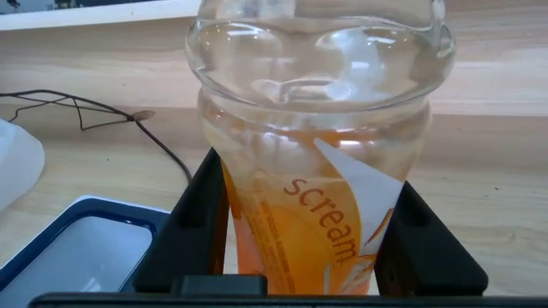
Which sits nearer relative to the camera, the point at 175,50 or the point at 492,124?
the point at 492,124

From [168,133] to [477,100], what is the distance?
0.436m

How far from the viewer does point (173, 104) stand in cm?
51.2

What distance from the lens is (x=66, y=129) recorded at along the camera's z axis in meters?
0.470

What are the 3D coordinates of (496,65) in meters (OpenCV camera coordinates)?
(0.272, -0.108, 0.344)

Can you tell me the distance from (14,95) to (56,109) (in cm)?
6.4

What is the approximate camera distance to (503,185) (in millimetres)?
267

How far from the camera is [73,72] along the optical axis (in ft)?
1.719

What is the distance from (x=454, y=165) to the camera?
29.7 centimetres

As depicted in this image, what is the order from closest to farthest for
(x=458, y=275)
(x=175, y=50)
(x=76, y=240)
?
(x=458, y=275)
(x=76, y=240)
(x=175, y=50)

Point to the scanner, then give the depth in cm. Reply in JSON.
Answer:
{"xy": [77, 248], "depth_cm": 16.1}

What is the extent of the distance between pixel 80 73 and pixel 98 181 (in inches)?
11.98

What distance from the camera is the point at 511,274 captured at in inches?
7.65

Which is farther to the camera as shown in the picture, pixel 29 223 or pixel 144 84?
pixel 144 84

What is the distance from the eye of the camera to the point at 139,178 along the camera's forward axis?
0.331 metres

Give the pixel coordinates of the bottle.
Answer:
(317, 171)

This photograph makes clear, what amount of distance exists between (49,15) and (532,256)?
55.2cm

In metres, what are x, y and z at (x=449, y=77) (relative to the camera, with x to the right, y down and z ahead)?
(0.229, -0.099, 0.364)

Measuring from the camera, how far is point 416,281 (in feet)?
0.219
